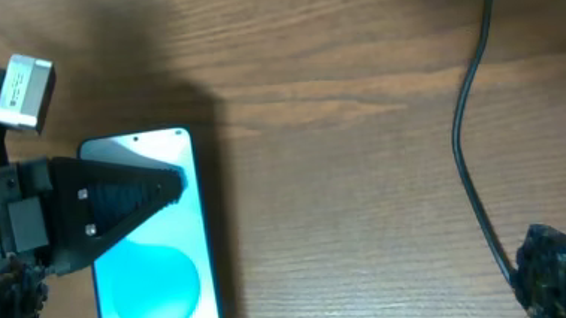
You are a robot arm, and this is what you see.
the phone offset left or right of the jaws: 7 cm left
the phone ahead of fingertips along the approach axis: 16 cm
